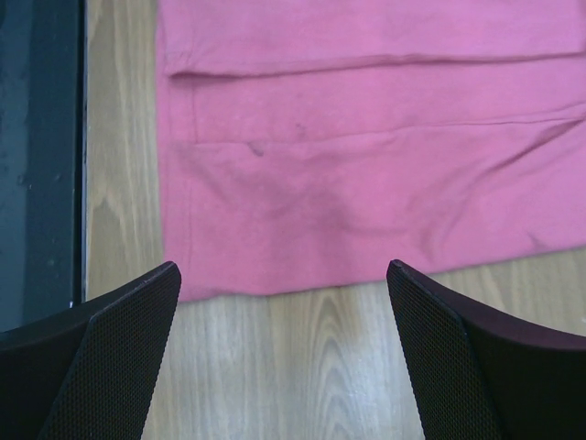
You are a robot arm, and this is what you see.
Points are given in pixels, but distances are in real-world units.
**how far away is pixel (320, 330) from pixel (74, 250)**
That's roughly 20.2 cm.

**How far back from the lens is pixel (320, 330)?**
Estimated at 26.8 cm.

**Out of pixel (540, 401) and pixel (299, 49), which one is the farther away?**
It would be pixel (299, 49).

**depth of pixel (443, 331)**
Somewhere near 9.3 cm.

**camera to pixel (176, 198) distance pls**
Roughly 28.0 cm from the viewpoint.

